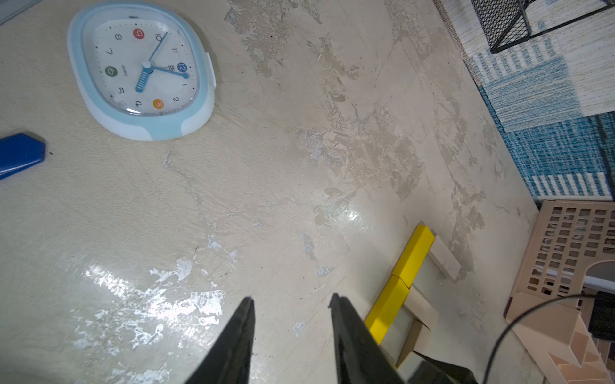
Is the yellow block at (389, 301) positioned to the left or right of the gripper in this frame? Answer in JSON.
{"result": "right"}
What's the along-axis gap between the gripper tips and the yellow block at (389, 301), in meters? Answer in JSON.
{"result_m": 0.148}
